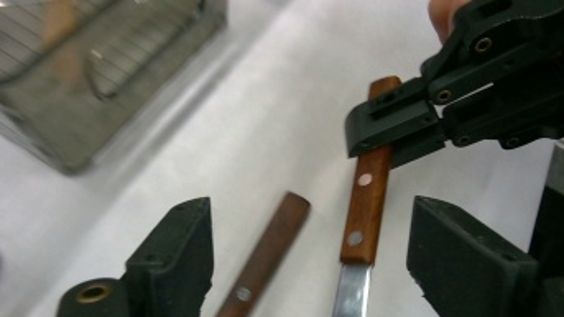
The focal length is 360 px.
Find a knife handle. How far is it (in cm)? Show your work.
Position in the image: (288, 217)
Endpoints: (240, 276), (264, 290)
Span in pixels = √((264 - 240)² + (290 - 276)²) = 28 px
Real span ≈ 1.4 cm
Distance from the camera = focal length · real span / span in pixels = 360 · 1.4 / 28 = 18.0 cm
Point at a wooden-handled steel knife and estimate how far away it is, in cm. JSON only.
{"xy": [365, 207], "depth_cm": 15.0}
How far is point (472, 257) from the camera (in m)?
0.077
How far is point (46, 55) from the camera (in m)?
0.128
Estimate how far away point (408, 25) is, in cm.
27.7
